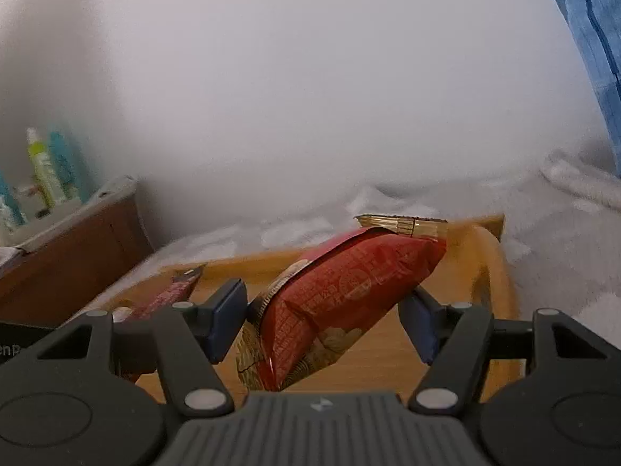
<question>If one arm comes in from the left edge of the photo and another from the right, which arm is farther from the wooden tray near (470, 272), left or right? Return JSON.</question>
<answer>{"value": "left"}</answer>
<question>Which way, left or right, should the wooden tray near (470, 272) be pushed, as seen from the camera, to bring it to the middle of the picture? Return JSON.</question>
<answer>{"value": "left"}</answer>
